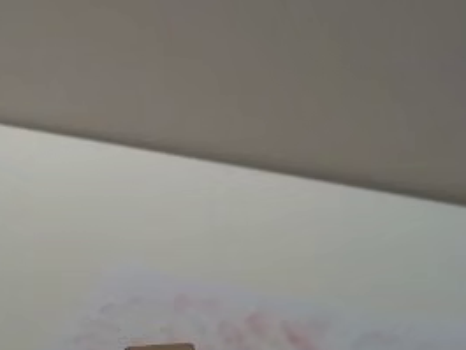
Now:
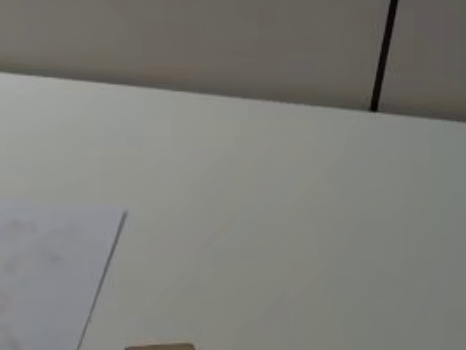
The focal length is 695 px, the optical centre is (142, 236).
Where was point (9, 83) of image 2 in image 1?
[334, 190]
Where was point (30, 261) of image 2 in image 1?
out of view
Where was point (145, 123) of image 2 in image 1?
out of view
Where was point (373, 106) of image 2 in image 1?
out of view
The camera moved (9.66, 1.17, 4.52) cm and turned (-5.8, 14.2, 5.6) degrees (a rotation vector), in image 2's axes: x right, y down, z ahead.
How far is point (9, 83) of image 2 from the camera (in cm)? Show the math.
In image 1: (334, 190)
Lens distortion: small
With the camera's turn undone = (334, 190) rotated by (5.8, -14.2, -5.6) degrees = (150, 111)
Parallax in x = 150 - 9 = 141 px
Pixels from centre = 150 - 142 = 8 px
Depth = (focal length * move right - pixels from centre * move ahead) / parallax = (695 * 9.66 - 8 * 4.52) / 141 = (6713.7 - 36.16) / 141 = 6677.54 / 141 = 47.4 cm
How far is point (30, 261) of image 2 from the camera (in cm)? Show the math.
In image 1: out of view, so can't triangulate
Depth by eye ~ 32.1 cm
